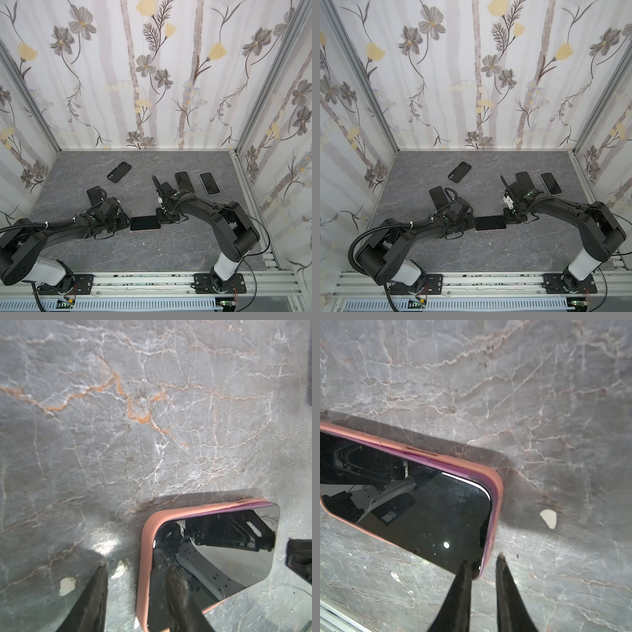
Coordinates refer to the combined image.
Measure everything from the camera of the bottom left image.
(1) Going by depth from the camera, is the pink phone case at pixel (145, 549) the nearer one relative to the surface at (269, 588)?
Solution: yes
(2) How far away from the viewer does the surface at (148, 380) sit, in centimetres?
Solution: approx. 10.0 cm
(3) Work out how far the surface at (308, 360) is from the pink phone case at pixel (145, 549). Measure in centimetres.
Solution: approx. 28.5 cm
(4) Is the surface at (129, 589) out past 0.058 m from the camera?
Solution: yes
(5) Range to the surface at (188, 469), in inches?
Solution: approx. 5.0 in
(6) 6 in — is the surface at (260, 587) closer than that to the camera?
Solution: no
